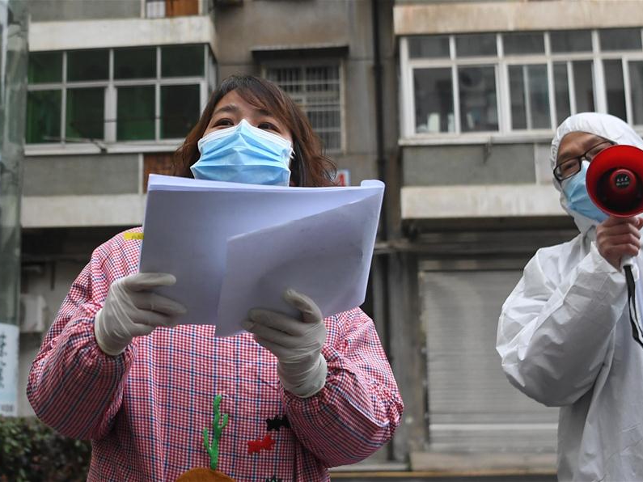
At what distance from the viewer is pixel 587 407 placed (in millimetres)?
2630

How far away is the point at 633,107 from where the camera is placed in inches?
528

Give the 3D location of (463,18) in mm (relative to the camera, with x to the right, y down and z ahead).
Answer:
(2360, -3694, 13596)

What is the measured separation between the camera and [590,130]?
2.92 metres

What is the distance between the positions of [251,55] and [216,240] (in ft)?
44.0

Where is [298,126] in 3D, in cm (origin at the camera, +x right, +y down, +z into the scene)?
(-6, -31, 220)

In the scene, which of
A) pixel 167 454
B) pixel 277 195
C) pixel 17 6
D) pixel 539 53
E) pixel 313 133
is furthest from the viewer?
pixel 539 53

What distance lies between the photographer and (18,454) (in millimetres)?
4792

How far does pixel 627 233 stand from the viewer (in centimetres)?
232

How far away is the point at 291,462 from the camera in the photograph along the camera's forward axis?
72.5 inches

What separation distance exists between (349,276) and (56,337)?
0.70 m

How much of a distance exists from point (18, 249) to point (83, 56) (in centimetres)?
410

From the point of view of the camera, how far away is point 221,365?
1883 mm

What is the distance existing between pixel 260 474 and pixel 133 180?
12.2m

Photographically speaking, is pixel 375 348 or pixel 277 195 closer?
pixel 277 195

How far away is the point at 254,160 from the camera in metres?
1.94

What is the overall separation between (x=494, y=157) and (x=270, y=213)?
39.7 feet

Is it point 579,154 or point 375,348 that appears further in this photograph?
point 579,154

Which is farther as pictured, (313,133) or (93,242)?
(93,242)

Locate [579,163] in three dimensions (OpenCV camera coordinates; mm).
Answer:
(915, -274, 2905)

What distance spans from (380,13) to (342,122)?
2.18 m

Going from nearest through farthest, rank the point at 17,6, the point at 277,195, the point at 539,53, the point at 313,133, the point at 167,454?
the point at 277,195 < the point at 167,454 < the point at 313,133 < the point at 17,6 < the point at 539,53

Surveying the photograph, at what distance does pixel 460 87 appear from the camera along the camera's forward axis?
13627mm
